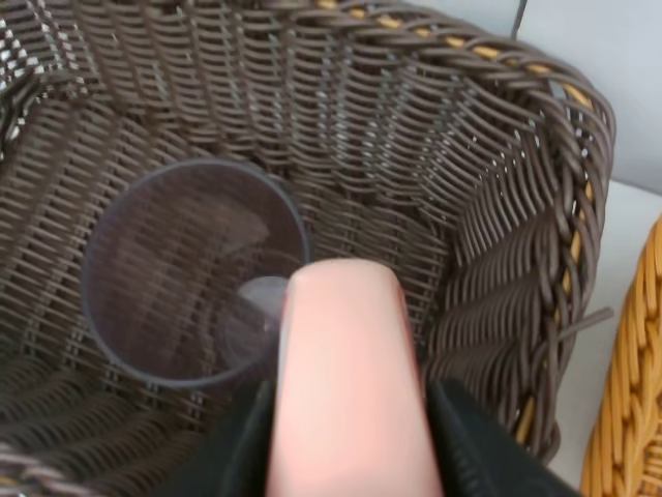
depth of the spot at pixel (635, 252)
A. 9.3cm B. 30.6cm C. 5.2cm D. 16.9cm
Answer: B
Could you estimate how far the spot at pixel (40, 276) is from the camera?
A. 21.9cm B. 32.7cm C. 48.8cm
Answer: B
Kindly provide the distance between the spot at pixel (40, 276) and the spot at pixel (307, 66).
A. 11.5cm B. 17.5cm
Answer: B
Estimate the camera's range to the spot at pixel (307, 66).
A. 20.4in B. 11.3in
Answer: B
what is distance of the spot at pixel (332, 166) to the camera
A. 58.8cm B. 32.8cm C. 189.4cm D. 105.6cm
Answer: B
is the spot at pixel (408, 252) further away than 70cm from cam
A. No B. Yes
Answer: A
